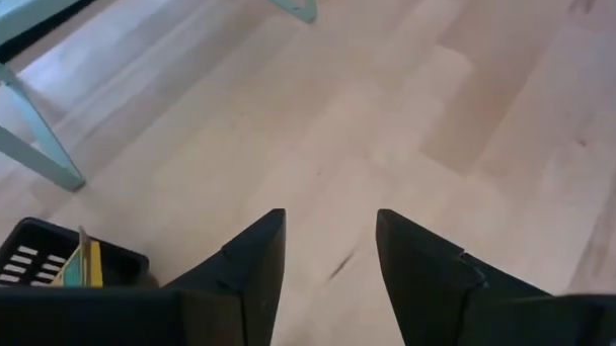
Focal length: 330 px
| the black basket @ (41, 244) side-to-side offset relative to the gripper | left 21 cm |
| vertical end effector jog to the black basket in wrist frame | down 8 cm |
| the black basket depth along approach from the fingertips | 11 cm |
